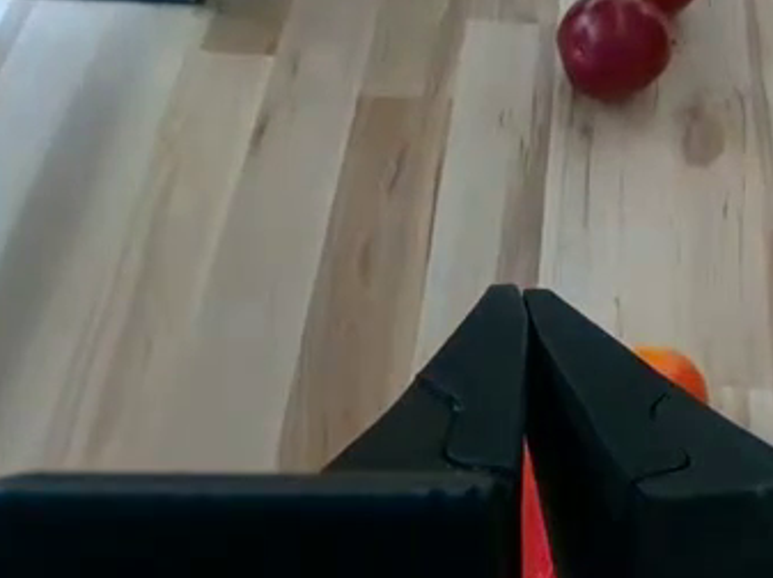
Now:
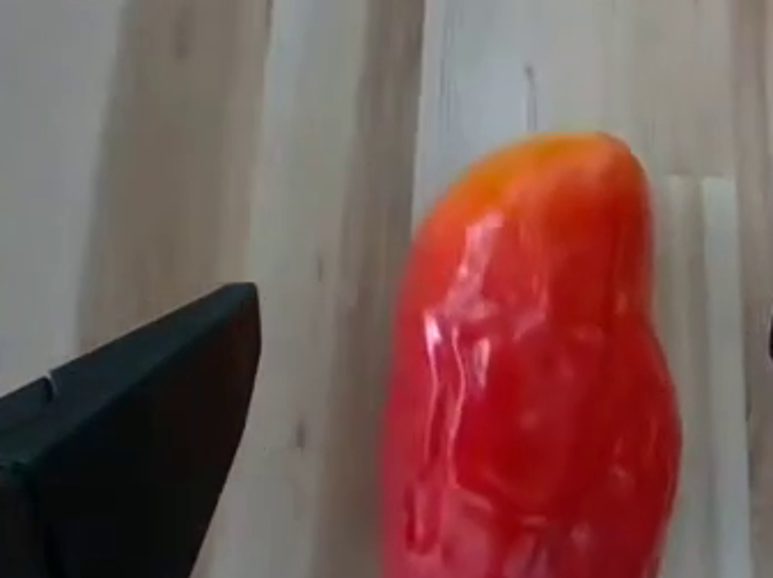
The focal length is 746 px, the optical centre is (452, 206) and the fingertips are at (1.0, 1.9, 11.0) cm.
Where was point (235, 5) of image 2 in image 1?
[405, 241]
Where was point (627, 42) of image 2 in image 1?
[689, 283]
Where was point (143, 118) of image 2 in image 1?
[335, 319]
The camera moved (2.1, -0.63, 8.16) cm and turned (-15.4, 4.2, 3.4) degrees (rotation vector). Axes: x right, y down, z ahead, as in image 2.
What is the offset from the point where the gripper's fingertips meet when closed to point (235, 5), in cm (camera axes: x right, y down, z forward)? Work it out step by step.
Same point in image 1: (405, 241)
Lens distortion: small
With the camera's turn undone = (405, 241) rotated by (15.4, -4.2, -3.4) degrees = (344, 42)
Parallax in x = 344 - 235 = 109 px
Pixels from centre = 344 - 452 = -108 px
Depth = (focal length × move right - pixels from centre × move ahead) / parallax = (746 × 2.1 - (-108) × 8.16) / 109 = (1566.6 - (-881.28)) / 109 = 2447.88 / 109 = 22.5 cm
Right of the camera = (x - centre x) × depth / focal length = (235 - 452) × 22.5 / 746 = -6.5 cm
Down from the camera = (y - centre y) × depth / focal length = (5 - 206) × 22.5 / 746 = -6.1 cm
From the fingertips = (right, down, depth) - fingertips = (-6.5, -6.1, 22.5) - (1.0, 1.9, 11.0) = (-7.5, -8.0, 11.5) cm
Would the fingertips close on that exact spot? no
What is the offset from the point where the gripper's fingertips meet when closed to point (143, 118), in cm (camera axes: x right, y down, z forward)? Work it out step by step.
Same point in image 1: (335, 319)
Lens distortion: small
With the camera's turn undone = (335, 319) rotated by (15.4, -4.2, -3.4) degrees = (280, 126)
Parallax in x = 280 - 143 = 137 px
Pixels from centre = 280 - 452 = -172 px
Depth = (focal length × move right - pixels from centre × move ahead) / parallax = (746 × 2.1 - (-172) × 8.16) / 137 = (1566.6 - (-1403.52)) / 137 = 2970.12 / 137 = 21.7 cm
Right of the camera = (x - centre x) × depth / focal length = (143 - 452) × 21.7 / 746 = -9.0 cm
Down from the camera = (y - centre y) × depth / focal length = (118 - 206) × 21.7 / 746 = -2.6 cm
From the fingertips = (right, down, depth) - fingertips = (-9.0, -2.6, 21.7) - (1.0, 1.9, 11.0) = (-10.0, -4.5, 10.7) cm
Would the fingertips close on that exact spot? no
